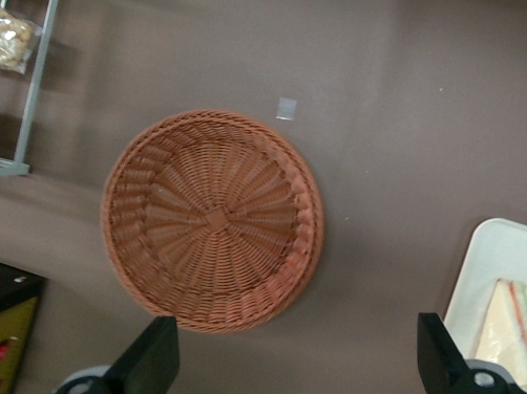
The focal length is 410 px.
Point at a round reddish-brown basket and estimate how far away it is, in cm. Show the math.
Pixel: (213, 225)
Opposite edges: (102, 221), (322, 221)
Size in the image = 322 - 102 = 220 px
Physical size ≈ 29.1 cm
Distance from the camera = focal length × physical size / size in the image = 410 × 29.1 / 220 = 54.2 cm
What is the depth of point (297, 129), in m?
0.576
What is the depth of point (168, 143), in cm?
55.0
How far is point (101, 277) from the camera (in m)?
0.597
